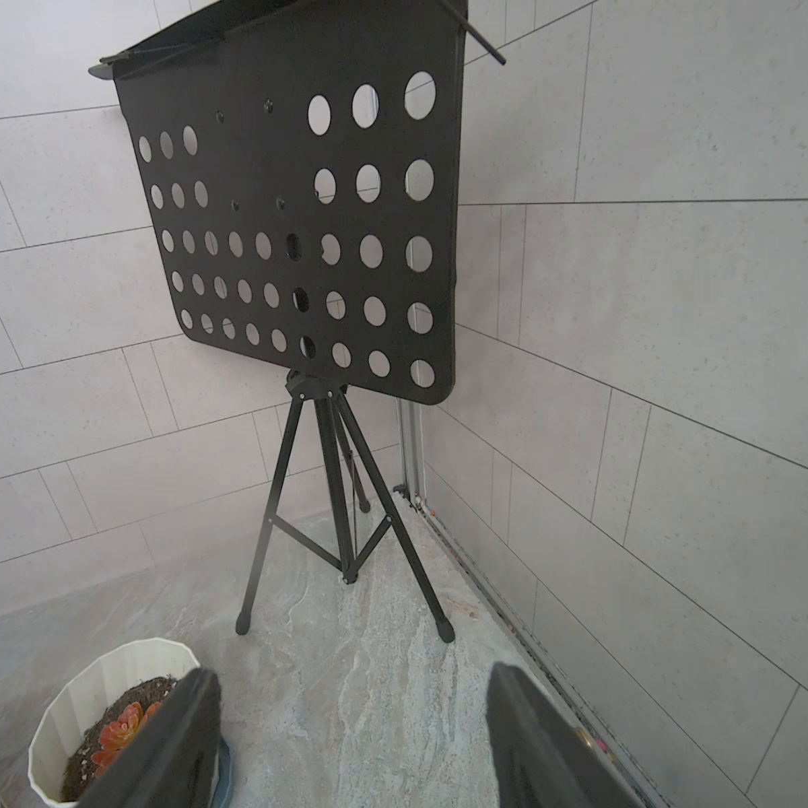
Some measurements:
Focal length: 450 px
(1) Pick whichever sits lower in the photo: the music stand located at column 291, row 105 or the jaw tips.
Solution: the jaw tips
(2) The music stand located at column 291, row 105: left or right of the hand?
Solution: left
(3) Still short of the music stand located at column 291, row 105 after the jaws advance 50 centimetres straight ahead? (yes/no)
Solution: no
